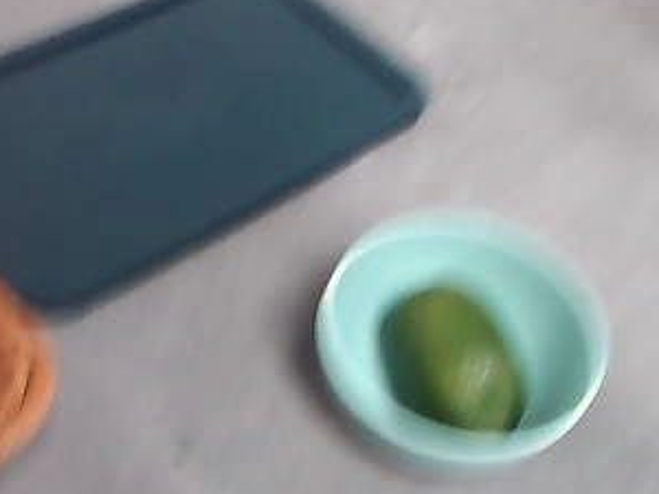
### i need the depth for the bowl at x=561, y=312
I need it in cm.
Maybe 44.4 cm.

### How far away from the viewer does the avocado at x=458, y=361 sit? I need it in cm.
Looks like 42.7 cm.

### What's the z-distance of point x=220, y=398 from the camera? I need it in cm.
The camera is 44.0 cm from point x=220, y=398.

